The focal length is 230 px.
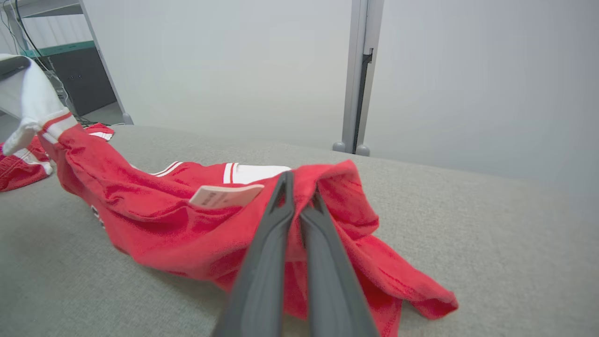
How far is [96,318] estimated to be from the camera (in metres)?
0.174

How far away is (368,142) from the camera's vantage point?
0.657 meters

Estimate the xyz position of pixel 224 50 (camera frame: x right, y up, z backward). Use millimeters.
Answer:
(-220, 343, -679)

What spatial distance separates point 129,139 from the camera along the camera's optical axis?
1.557 ft

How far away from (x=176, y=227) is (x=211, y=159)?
0.621 feet

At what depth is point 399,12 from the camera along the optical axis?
0.480m

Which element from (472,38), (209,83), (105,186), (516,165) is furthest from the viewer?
(209,83)

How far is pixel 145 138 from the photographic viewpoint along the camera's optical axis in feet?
1.562

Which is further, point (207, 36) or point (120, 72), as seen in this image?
point (120, 72)

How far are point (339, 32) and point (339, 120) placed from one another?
0.221 meters

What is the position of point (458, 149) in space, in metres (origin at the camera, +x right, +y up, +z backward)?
(0.403, 0.042, -0.569)

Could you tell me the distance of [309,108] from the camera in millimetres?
669

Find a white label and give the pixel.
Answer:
(225, 194)

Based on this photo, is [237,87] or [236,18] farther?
[237,87]

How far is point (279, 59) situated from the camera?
0.630m

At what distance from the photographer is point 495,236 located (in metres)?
0.230

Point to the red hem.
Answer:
(327,179)

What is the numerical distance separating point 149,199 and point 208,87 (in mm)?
642

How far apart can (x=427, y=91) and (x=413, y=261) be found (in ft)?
1.528
